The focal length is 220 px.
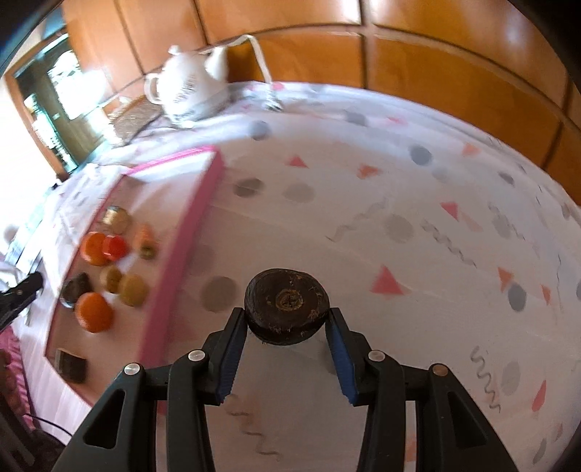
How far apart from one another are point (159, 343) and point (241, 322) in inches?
3.40

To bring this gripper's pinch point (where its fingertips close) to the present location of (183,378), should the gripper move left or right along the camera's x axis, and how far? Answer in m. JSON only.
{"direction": "left", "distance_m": 0.035}

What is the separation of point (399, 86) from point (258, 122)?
0.252 metres

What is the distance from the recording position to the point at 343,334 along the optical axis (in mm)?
87

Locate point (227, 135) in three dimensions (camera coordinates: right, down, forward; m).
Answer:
(-0.086, -0.174, 0.291)

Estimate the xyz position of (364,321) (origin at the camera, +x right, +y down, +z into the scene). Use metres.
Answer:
(0.054, 0.047, 0.142)

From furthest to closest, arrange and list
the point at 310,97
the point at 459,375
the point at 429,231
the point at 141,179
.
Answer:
the point at 310,97
the point at 141,179
the point at 429,231
the point at 459,375

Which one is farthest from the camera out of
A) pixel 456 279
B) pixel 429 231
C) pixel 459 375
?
pixel 429 231

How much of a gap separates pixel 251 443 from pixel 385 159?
0.300m

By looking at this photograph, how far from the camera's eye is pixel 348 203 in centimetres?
20.1

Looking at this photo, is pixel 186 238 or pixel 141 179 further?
pixel 141 179

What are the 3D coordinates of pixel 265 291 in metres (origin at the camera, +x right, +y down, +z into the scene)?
(-0.010, 0.019, 0.108)

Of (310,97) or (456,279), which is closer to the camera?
(456,279)

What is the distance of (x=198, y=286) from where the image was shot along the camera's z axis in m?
0.172

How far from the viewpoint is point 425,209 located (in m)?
0.187

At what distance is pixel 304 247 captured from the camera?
7.08 inches

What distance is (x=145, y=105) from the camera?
0.443 meters

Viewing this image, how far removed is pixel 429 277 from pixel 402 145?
0.174 meters

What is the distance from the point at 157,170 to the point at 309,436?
13.45 inches

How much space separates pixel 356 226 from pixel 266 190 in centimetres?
9.6

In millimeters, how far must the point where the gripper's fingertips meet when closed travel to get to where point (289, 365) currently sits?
36

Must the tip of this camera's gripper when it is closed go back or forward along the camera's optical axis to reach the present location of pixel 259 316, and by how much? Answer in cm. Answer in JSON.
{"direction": "back", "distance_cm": 2.6}

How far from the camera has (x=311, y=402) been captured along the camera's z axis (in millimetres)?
117

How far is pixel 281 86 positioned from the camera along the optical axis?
1.152 ft

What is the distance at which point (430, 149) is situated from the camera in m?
0.214

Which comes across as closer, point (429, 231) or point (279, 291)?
point (279, 291)

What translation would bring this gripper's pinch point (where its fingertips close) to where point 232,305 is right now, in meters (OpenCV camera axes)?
(-0.040, 0.003, 0.031)
